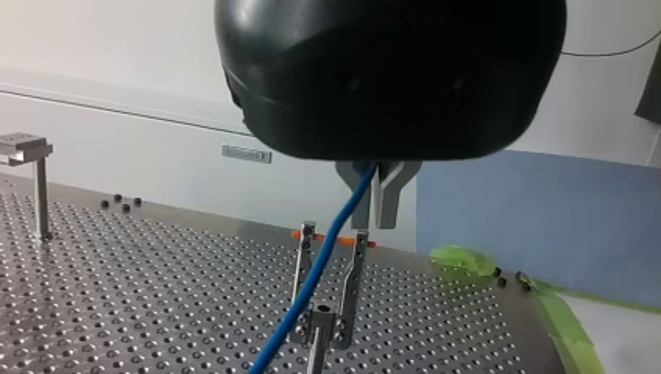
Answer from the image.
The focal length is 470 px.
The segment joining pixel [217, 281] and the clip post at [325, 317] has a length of 28.4 cm.
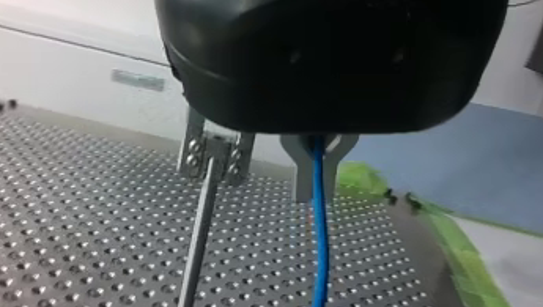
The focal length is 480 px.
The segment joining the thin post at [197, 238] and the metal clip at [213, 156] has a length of 4.3 cm.
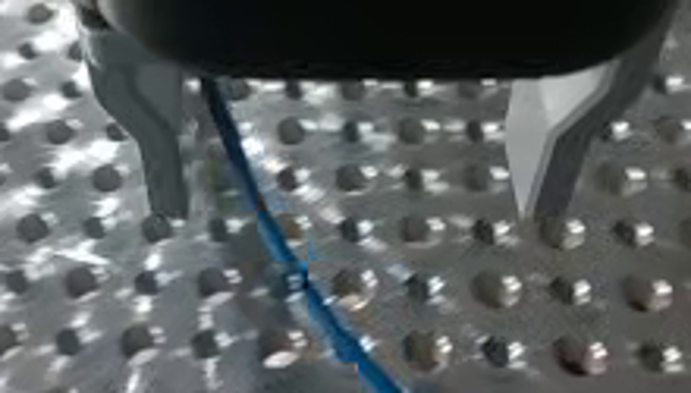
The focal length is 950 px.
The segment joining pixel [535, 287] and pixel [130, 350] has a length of 8.2 cm.
